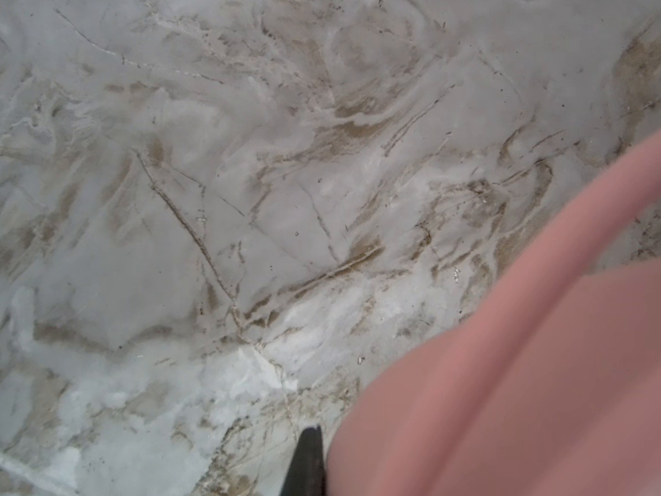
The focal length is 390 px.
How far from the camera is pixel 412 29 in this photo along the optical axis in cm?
21.1

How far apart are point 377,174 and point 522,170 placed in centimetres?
7.8

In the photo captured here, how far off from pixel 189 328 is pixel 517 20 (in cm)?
23.6

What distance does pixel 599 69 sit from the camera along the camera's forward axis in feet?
0.679

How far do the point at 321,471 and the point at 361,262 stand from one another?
12.9 cm

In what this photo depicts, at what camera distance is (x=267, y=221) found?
0.206 m

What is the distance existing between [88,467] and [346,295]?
15.0 centimetres

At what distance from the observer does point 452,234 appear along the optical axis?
20.3 centimetres

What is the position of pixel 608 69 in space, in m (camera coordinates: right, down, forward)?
(0.153, -0.092, 0.207)

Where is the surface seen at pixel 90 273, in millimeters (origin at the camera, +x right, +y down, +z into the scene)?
(-124, 12, 206)

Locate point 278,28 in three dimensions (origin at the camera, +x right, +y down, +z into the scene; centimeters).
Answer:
(-2.9, -11.4, 21.3)

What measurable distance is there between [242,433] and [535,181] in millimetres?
195

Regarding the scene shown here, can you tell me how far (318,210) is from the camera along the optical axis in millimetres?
206

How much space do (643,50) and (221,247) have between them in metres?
0.252

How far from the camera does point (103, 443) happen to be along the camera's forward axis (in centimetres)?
20.1

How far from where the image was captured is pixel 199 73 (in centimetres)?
21.2

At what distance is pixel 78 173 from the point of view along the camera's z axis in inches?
8.26

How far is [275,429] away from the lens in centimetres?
19.9
